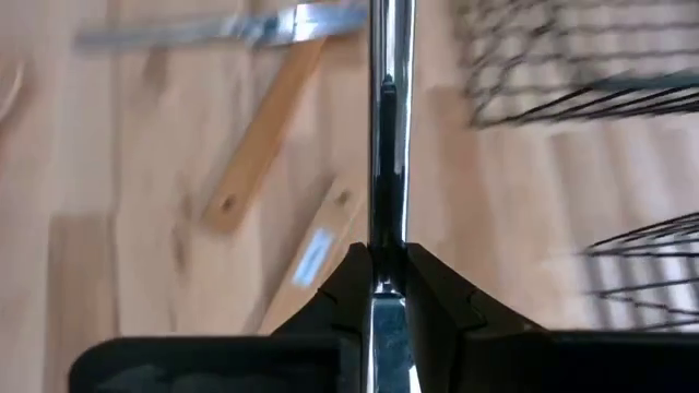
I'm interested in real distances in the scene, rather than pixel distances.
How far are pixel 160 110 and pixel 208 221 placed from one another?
3.53 inches

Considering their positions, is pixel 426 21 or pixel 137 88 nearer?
pixel 137 88

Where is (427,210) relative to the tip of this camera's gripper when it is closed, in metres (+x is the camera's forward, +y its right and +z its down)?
(0.145, 0.041, -0.008)

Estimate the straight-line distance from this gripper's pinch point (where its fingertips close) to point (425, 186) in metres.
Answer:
0.156

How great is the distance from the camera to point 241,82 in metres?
0.258

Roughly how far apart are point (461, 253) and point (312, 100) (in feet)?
0.507

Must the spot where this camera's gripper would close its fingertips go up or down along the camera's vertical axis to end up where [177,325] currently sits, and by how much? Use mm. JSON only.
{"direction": "down", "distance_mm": 65}

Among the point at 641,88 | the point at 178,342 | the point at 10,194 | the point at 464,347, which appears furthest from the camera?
the point at 641,88

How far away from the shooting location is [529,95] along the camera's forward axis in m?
0.279

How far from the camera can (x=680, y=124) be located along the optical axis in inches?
11.30

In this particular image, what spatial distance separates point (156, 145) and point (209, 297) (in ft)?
0.363

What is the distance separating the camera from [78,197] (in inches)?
9.15

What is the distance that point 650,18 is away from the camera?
1.000 feet

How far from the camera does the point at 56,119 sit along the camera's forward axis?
0.791 feet

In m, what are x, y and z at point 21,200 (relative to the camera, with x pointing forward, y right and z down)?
(0.229, -0.221, 0.003)

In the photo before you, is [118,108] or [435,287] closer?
[435,287]

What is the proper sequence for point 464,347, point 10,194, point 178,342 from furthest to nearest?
1. point 10,194
2. point 464,347
3. point 178,342

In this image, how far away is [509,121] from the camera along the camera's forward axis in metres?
0.273

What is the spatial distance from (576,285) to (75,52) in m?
0.398

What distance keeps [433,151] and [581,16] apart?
0.184m

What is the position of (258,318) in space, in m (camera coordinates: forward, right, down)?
(0.230, -0.064, 0.080)

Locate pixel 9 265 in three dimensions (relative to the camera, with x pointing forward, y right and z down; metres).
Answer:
(0.221, -0.220, 0.044)

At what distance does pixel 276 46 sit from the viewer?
266 mm

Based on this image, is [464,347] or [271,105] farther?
[271,105]

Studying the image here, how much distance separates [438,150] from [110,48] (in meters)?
0.251

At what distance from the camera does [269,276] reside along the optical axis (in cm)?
23.5

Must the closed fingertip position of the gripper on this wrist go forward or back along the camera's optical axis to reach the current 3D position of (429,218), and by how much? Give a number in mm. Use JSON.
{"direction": "forward", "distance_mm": 144}
